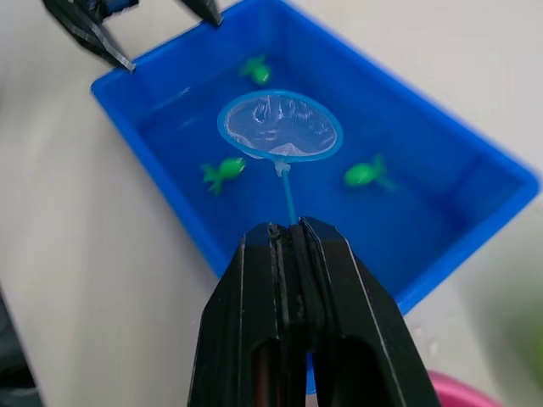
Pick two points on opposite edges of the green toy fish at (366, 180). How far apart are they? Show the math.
Actual size: about 2.9 cm
Opposite edges: (353, 187), (385, 172)
Size in pixels = sqrt((385 - 353)^2 + (187 - 172)^2) = 35 px
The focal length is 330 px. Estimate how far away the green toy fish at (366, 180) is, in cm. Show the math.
Depth = focal length * actual size / size in pixels = 330 * 2.9 / 35 = 27.3 cm
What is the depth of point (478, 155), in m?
0.21
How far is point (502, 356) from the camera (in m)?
0.21
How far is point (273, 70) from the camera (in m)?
0.33
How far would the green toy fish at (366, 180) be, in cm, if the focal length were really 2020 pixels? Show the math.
Depth = focal length * actual size / size in pixels = 2020 * 2.9 / 35 = 167.4 cm
